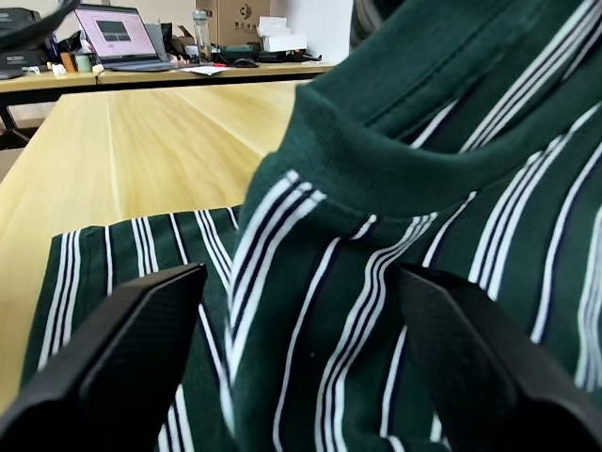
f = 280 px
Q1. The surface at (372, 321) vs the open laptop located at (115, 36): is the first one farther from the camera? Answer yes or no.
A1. no

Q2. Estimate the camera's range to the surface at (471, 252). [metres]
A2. around 0.11 metres

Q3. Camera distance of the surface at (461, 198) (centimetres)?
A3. around 9 centimetres

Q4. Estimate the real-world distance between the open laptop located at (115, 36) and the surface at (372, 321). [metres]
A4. around 1.48 metres

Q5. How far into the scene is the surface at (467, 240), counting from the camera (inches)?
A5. around 4 inches

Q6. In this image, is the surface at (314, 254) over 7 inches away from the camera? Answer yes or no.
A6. no

